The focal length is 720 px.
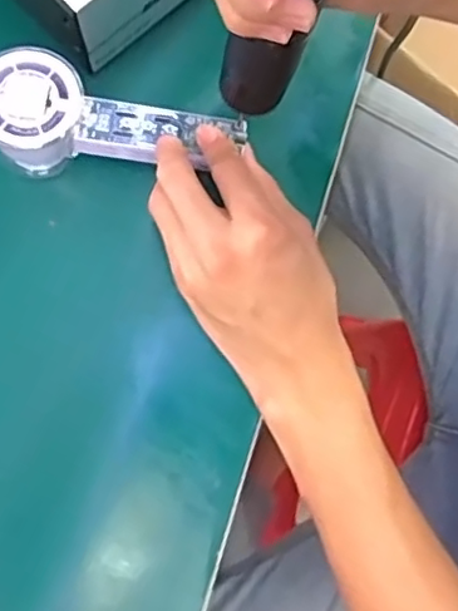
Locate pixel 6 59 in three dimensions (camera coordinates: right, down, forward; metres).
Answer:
(-0.119, -0.132, 0.362)

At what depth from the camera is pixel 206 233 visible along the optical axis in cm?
33.6

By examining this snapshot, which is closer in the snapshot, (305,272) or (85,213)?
(305,272)

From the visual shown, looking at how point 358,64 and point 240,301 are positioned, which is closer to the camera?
point 240,301

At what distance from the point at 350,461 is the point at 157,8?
27.5 cm

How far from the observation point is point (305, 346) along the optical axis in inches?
14.57

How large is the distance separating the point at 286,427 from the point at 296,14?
8.17 inches

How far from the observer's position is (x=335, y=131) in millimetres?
431

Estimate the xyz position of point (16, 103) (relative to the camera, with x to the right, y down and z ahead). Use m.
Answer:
(-0.111, -0.106, 0.358)

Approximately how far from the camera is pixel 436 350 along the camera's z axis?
2.006 ft

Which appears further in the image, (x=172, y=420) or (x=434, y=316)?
(x=434, y=316)

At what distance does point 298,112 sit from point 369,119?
0.223 meters

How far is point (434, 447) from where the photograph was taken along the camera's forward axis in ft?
1.947

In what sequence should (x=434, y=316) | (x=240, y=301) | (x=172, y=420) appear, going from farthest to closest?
(x=434, y=316) → (x=172, y=420) → (x=240, y=301)

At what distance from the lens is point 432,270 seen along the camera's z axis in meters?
0.613

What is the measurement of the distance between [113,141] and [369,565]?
249 millimetres

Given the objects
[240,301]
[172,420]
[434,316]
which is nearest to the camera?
[240,301]

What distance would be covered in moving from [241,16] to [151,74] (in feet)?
0.622

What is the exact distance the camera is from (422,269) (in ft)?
2.021

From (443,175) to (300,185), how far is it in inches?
9.53

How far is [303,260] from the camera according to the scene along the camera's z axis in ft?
1.186

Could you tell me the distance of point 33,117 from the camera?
360 mm

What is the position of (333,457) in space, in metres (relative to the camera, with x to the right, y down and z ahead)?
(0.050, 0.071, 0.372)
